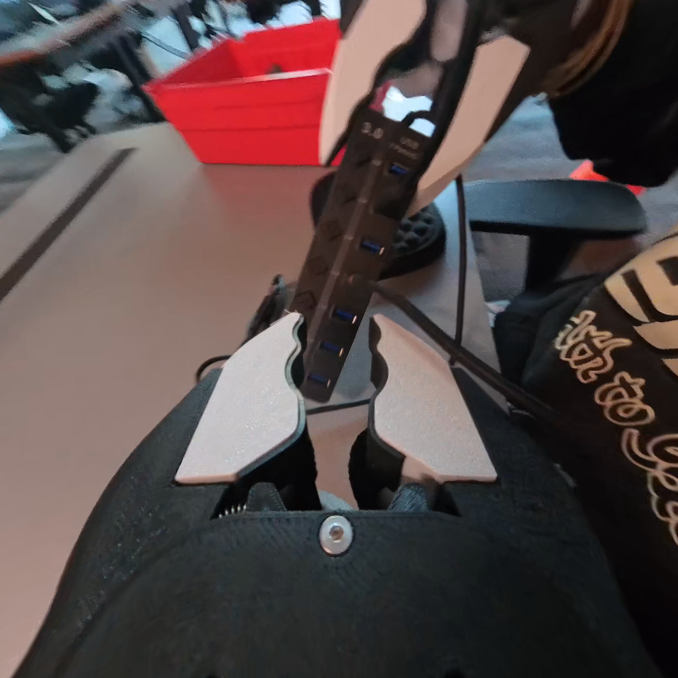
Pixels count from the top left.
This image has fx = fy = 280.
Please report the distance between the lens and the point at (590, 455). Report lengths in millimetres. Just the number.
188
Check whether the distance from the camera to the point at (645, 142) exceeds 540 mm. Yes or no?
No
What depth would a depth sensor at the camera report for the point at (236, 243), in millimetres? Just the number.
341
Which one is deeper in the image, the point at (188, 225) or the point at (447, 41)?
point at (188, 225)
